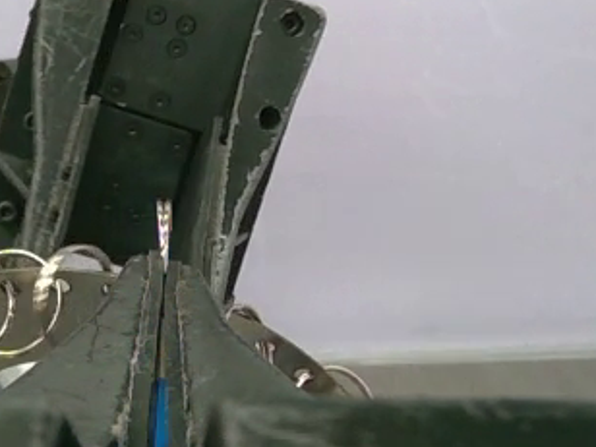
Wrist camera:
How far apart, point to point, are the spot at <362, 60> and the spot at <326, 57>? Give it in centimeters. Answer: ~3.5 centimeters
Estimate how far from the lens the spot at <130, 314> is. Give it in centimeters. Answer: ~11.1 centimeters
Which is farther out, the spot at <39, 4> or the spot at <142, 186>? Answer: The spot at <142, 186>
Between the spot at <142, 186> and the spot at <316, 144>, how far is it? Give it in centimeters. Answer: ~50.6 centimeters
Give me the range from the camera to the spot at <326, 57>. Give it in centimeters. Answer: ~70.1 centimeters
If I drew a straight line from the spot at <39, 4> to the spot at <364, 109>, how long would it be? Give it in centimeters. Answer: ~54.5 centimeters
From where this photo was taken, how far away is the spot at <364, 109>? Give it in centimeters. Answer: ~73.4 centimeters
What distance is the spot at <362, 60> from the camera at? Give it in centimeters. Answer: ~71.1 centimeters
